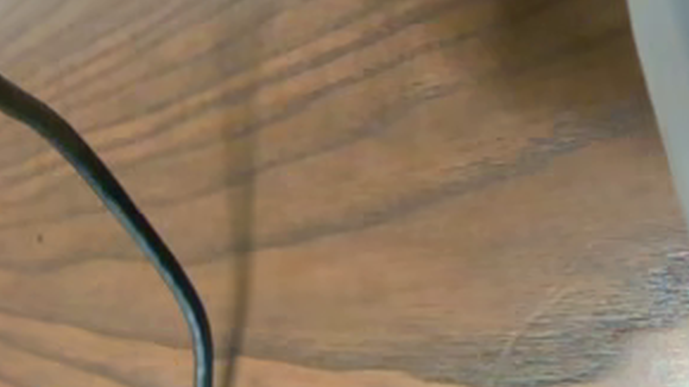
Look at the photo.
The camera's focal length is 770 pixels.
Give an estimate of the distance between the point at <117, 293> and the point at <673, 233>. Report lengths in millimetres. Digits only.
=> 178
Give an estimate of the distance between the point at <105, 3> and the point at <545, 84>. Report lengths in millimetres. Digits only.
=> 134
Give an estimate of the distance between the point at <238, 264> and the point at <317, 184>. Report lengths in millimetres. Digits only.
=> 40
